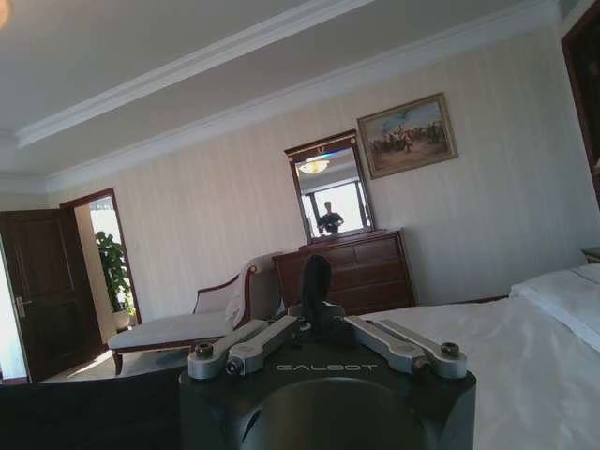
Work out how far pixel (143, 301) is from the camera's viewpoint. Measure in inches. 178.2
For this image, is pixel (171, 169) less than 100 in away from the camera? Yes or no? No
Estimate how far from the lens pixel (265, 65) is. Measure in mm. 3079
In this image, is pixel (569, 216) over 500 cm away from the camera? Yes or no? No
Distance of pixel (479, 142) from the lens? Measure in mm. 3223
